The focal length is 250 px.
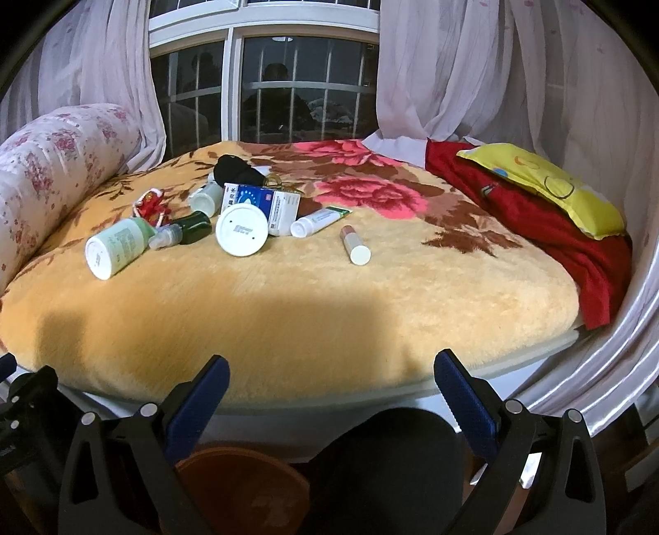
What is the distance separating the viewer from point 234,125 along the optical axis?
581 millimetres

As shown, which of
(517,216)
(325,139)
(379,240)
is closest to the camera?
(379,240)

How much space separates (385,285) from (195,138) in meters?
0.871

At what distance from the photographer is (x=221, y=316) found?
155 millimetres

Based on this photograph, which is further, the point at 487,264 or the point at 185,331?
the point at 487,264

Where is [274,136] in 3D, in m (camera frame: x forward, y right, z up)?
(0.738, -0.196, 0.505)

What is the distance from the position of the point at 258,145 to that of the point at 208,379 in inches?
28.20

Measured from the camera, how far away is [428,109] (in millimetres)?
547

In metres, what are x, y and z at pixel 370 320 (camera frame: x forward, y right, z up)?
(0.170, 0.026, -0.024)

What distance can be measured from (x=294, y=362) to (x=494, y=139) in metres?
0.864

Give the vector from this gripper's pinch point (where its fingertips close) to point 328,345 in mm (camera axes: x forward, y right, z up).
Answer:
(28, -4, -2)

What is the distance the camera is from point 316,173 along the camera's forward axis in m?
0.497

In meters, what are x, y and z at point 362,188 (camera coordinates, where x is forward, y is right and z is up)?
(0.437, 0.056, 0.177)

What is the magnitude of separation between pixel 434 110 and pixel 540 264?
0.568m

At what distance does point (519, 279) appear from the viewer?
0.668 ft

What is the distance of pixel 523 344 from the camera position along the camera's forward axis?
184 mm

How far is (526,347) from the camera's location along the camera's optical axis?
19.1cm

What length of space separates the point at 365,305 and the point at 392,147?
1.986 ft

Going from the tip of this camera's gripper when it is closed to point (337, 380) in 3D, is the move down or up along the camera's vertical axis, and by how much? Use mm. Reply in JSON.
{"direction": "down", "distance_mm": 24}

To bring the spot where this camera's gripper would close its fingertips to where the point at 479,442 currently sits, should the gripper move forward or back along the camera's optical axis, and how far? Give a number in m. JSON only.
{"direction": "back", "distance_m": 0.067}

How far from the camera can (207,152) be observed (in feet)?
1.863

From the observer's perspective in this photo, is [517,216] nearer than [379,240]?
No

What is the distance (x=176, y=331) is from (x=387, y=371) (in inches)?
5.65

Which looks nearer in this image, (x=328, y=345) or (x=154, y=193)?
(x=328, y=345)

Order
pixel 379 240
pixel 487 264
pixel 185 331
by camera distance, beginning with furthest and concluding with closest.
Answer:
1. pixel 379 240
2. pixel 487 264
3. pixel 185 331

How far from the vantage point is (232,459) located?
11.33 inches

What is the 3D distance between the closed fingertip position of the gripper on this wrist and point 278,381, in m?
0.046
